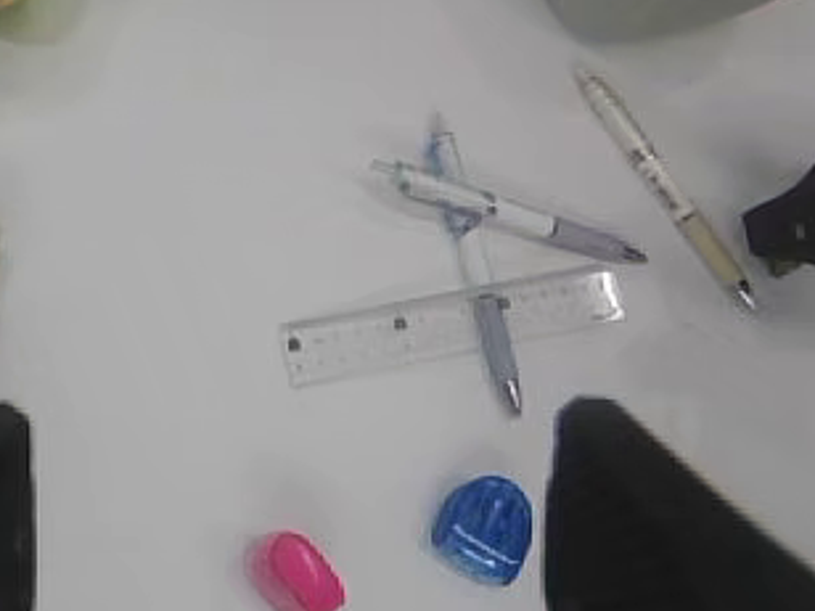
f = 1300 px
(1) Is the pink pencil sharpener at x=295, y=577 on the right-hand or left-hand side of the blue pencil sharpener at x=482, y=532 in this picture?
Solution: Left.
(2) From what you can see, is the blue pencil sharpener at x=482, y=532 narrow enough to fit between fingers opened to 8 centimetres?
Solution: Yes.
